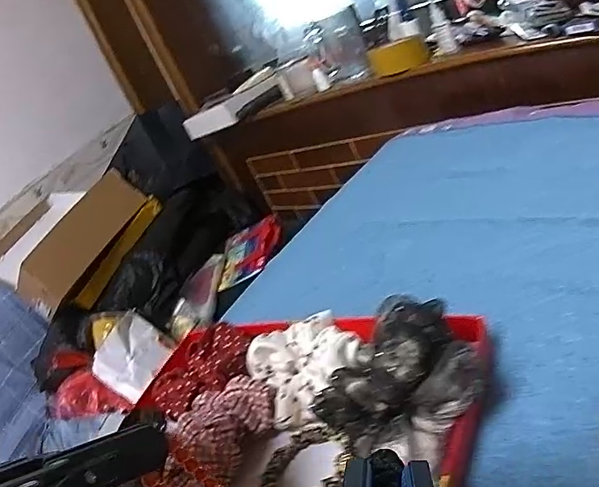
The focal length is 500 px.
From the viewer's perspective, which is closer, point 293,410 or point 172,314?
point 293,410

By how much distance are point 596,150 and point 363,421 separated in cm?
42.8

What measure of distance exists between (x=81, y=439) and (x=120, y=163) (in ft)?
2.916

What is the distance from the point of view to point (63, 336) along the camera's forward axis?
1081 millimetres

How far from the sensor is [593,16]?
0.639 m

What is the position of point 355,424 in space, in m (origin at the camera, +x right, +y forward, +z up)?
(0.029, 0.251, -0.096)

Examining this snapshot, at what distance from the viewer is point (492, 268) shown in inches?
14.88

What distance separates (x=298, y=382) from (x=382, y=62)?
73.1 cm

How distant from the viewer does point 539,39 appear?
0.715 m

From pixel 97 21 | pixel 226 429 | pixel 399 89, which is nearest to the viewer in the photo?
pixel 226 429

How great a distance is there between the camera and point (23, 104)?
4.652ft

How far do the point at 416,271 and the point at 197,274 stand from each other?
85.0 centimetres

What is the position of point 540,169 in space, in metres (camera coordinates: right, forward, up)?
(0.255, 0.490, 0.089)

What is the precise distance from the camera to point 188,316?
113.4 centimetres

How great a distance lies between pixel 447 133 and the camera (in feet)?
2.277

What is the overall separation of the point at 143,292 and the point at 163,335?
0.113 m

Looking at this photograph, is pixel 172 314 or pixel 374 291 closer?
pixel 374 291

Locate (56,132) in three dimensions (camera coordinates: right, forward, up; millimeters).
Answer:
(-826, 1519, 407)

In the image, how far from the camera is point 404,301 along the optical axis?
27.3 cm

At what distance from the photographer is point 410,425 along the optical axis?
233 mm

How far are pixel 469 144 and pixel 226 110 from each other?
2.335 feet

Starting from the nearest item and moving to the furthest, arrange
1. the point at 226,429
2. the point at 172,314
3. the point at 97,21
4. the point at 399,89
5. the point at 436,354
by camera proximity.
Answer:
1. the point at 436,354
2. the point at 226,429
3. the point at 399,89
4. the point at 172,314
5. the point at 97,21

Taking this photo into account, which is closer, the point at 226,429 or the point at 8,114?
the point at 226,429
